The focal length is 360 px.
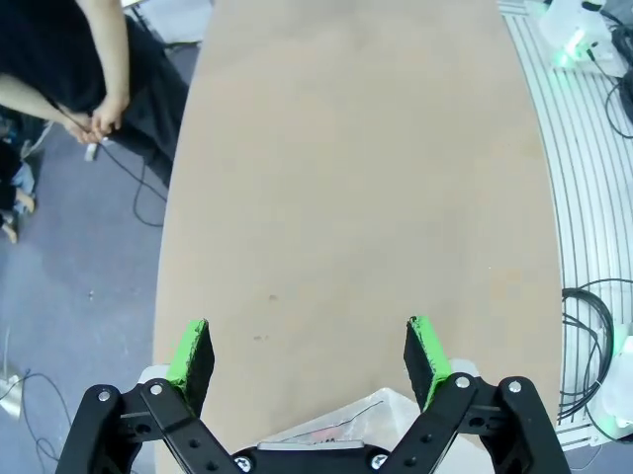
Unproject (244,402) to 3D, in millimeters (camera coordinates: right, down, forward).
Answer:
(-98, 221, 454)

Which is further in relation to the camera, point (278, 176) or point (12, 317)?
point (12, 317)

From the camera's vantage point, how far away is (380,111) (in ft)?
1.710

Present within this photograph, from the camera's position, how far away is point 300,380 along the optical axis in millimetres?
450

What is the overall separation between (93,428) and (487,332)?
45.7cm

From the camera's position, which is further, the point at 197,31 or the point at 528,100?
the point at 197,31

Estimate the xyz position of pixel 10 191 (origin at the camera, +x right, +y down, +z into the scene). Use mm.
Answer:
(-1898, -317, 1625)

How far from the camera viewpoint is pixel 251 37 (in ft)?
1.982

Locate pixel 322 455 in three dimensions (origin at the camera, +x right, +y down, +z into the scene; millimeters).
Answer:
(2, 51, 74)

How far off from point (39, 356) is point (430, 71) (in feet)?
7.357

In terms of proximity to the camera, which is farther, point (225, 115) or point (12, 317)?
point (12, 317)

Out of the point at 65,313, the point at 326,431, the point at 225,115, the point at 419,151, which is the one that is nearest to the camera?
the point at 326,431

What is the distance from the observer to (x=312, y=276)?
1.573 ft

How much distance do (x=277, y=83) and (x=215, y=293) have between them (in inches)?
14.13

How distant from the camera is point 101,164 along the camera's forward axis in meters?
1.733

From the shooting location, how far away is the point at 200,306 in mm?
496

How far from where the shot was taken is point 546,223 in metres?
0.441

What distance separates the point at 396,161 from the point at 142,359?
4.741 feet

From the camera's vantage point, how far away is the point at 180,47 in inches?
70.65

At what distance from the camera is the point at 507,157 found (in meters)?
0.472

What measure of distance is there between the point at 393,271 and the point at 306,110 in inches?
11.22

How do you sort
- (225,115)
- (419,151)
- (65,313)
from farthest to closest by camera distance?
(65,313), (225,115), (419,151)

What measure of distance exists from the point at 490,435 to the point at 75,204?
2159 mm
